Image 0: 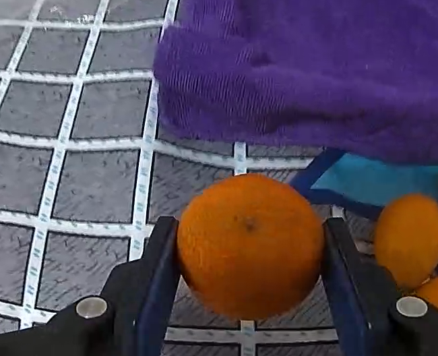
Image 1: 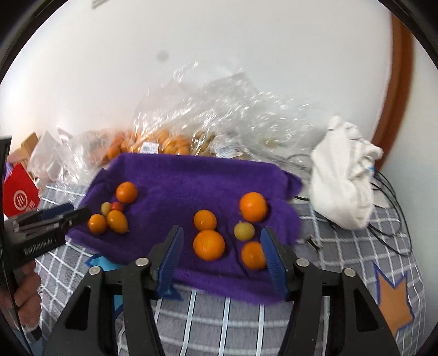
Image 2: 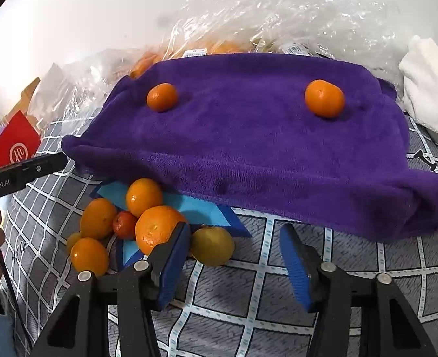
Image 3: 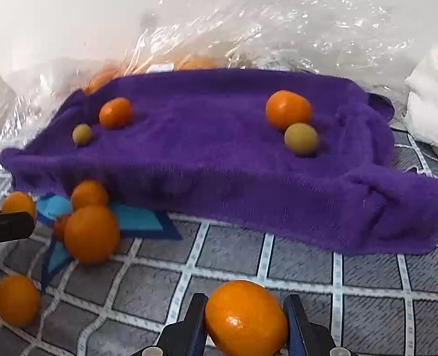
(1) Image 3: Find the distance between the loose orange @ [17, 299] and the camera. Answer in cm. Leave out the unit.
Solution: 12.5
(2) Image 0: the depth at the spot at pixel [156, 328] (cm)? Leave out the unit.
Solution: 8.6
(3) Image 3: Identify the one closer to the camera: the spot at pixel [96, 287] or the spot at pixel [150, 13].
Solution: spot at pixel [96, 287]
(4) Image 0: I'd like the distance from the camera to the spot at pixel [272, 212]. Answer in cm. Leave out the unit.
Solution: 10.6
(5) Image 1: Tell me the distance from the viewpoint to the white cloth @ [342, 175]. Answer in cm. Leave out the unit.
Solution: 21.1
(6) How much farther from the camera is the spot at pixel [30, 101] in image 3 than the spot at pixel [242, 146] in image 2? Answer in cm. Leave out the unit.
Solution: 20.7
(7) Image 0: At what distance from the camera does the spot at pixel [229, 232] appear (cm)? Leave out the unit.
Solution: 10.3
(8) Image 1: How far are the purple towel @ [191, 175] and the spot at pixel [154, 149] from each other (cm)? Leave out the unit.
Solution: 11.9
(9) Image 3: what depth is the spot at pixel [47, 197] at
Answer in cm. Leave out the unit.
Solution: 23.2
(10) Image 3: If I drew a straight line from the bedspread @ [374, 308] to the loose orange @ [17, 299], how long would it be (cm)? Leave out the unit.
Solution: 21.0
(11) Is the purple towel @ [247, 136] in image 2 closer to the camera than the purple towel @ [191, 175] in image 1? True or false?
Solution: True
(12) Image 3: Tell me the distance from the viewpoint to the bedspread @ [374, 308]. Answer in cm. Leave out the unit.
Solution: 11.4
